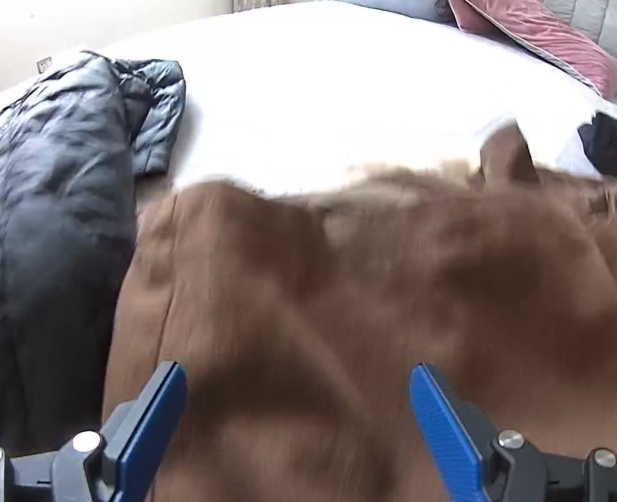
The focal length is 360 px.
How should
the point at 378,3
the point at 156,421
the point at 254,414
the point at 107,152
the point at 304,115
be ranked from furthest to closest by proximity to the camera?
the point at 378,3 > the point at 304,115 > the point at 107,152 > the point at 254,414 > the point at 156,421

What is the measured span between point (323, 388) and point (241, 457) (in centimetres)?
4.2

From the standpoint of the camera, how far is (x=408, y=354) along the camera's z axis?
15.2cm

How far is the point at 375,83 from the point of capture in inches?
22.87

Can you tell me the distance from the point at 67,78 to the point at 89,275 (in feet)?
0.879

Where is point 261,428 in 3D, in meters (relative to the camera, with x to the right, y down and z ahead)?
(-0.017, 0.064, 0.120)

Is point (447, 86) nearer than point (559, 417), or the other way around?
point (559, 417)

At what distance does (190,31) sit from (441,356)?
1177mm

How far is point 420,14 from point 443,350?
1.492 meters

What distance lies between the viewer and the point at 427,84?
0.609m

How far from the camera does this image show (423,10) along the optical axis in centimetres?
117.9

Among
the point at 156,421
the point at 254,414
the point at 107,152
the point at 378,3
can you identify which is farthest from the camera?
the point at 378,3

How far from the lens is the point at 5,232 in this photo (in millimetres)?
146

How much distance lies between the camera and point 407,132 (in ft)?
1.500

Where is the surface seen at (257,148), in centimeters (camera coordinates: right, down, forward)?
(-5.8, -11.9, 40.6)

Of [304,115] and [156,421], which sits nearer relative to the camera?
[156,421]

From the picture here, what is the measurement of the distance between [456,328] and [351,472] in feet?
0.278

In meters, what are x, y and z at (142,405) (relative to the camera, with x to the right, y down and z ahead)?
(-0.042, 0.039, 0.079)

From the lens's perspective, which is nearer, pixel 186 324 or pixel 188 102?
pixel 186 324

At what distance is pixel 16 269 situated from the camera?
137mm

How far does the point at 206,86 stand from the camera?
0.561 m

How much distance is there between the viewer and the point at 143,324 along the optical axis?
0.465ft

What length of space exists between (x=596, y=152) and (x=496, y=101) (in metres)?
0.250
